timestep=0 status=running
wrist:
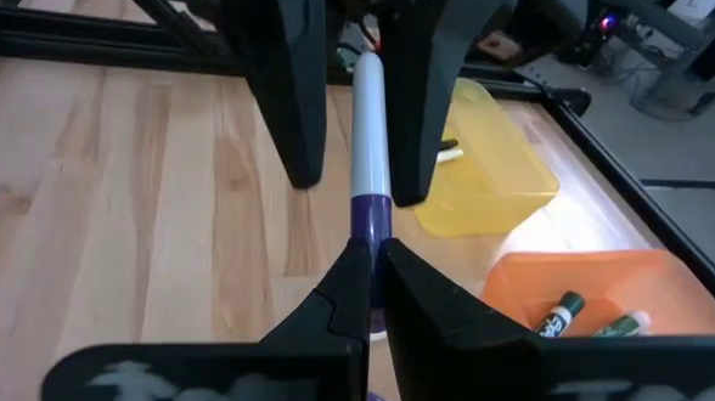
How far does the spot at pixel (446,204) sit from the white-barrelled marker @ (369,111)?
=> Somewhere around 0.235 meters.
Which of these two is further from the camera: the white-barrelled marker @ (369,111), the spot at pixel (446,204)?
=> I think the spot at pixel (446,204).
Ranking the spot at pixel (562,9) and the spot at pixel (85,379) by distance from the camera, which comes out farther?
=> The spot at pixel (562,9) sits farther back.
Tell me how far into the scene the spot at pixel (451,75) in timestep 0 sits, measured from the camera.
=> Somewhere near 0.128 meters.
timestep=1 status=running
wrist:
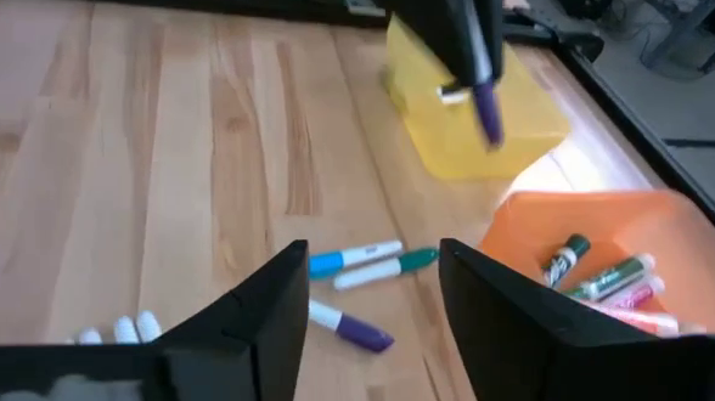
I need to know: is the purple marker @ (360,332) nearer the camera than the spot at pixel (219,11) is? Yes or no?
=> Yes
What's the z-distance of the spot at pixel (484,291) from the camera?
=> 0.083 meters.
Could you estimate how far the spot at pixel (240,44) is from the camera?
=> Estimated at 0.416 meters.
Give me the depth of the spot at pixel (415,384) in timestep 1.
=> Depth: 0.252 meters.
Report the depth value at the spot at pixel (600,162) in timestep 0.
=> 0.541 meters.
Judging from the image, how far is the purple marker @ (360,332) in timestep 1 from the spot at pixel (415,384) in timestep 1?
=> Close to 0.047 meters.
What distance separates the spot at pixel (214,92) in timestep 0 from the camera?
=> 0.441 meters or so.
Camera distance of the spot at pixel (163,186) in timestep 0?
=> 0.337 meters, roughly.
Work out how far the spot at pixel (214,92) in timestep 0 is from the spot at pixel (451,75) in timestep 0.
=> Around 0.376 meters.
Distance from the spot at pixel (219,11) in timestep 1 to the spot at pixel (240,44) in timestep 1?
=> approx 0.061 meters
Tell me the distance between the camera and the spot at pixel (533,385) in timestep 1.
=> Somewhere near 0.067 meters.
